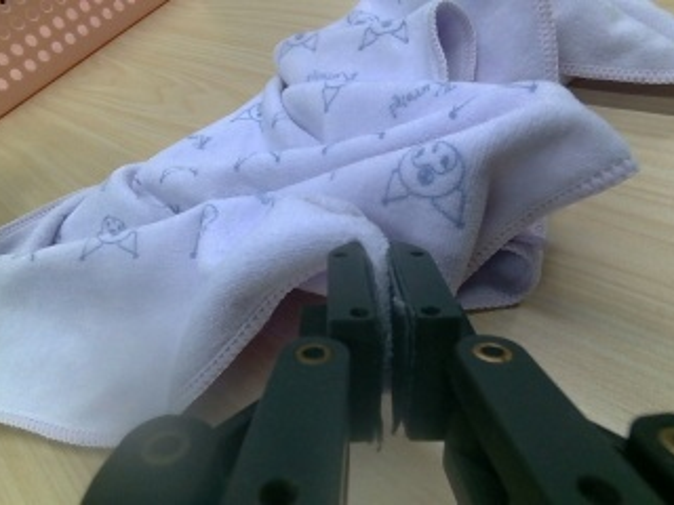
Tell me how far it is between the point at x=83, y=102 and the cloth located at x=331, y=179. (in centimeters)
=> 34
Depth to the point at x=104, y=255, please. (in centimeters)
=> 20
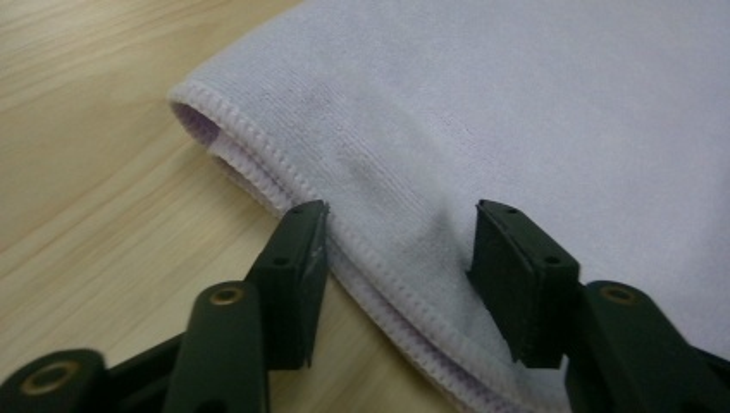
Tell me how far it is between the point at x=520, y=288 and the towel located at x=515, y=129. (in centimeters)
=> 9
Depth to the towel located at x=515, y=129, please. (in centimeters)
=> 15
